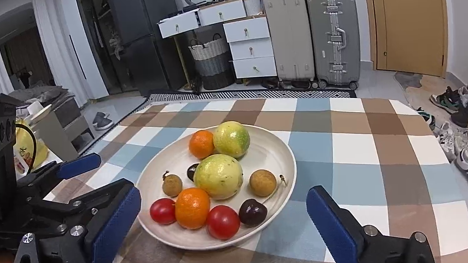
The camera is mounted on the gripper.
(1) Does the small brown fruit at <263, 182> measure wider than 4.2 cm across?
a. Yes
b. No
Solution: b
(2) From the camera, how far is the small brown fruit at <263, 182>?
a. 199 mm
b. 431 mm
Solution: a
